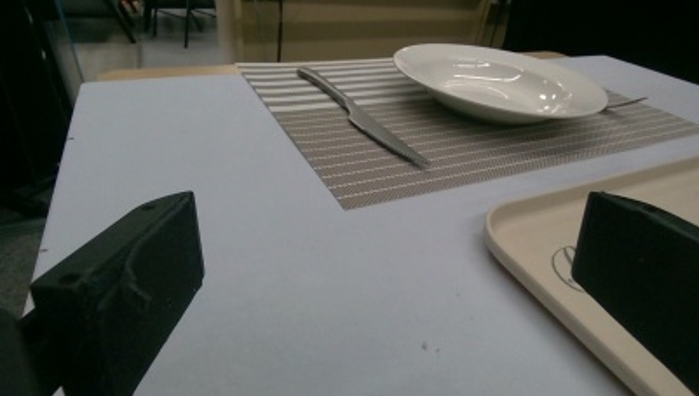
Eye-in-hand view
Judge whether the surface at 572,136 lies more than 70 centimetres away from the camera. no
Judge whether the surface at 129,27 lies more than 400 centimetres away from the camera. no
Judge whether the surface at 312,13 lies more than 90 centimetres away from the camera. yes
